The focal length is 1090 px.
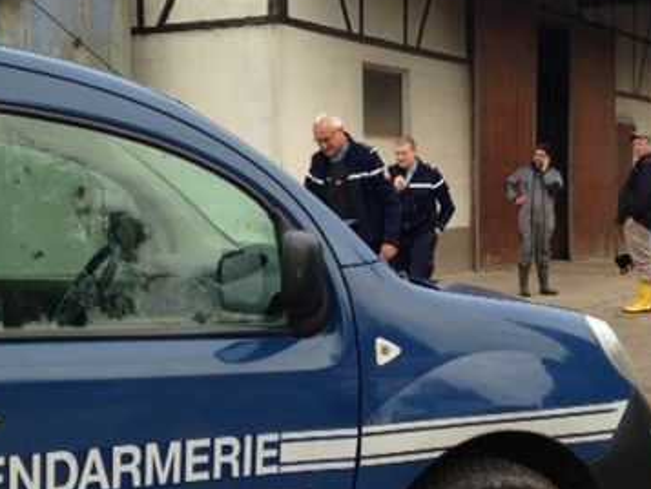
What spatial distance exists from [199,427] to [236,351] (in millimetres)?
205

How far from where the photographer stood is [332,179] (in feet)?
24.4

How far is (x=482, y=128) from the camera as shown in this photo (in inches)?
612

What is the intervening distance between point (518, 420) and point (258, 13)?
9659 millimetres

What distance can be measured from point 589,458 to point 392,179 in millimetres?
5124

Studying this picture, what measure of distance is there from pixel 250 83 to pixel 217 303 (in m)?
9.59

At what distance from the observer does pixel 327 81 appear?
41.9 feet

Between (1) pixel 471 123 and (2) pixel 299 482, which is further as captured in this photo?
(1) pixel 471 123

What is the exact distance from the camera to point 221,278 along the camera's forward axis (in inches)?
109

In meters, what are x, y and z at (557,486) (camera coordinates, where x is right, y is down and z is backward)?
(0.68, 0.71, -3.17)

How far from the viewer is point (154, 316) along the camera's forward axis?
8.71ft

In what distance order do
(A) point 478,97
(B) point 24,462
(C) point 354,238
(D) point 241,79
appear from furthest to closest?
(A) point 478,97 > (D) point 241,79 > (C) point 354,238 > (B) point 24,462

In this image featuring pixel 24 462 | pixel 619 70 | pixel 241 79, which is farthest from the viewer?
pixel 619 70

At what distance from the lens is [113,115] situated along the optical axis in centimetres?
265

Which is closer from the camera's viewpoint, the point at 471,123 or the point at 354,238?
the point at 354,238

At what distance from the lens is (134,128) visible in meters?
2.67

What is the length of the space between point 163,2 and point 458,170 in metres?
4.87

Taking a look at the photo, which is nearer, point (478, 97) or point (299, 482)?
point (299, 482)

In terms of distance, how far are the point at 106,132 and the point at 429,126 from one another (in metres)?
12.2

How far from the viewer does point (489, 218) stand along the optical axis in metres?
15.8

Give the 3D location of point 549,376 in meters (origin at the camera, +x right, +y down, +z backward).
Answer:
(0.64, 0.38, -3.05)

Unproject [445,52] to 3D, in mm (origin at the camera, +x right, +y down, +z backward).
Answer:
(1675, -2680, -15075)

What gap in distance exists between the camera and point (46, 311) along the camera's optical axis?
2544mm
